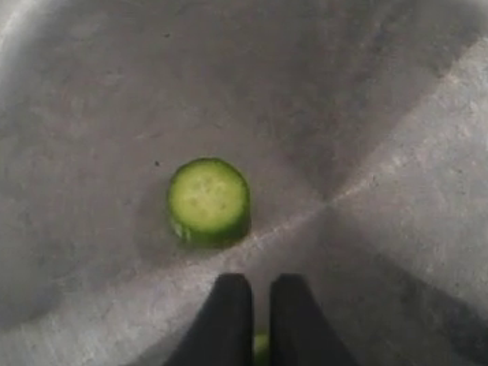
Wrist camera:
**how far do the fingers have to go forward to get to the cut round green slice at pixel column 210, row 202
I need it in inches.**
3 inches.

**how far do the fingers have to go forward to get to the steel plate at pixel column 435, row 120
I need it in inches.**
5 inches.

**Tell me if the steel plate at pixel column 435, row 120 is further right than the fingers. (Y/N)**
Y.

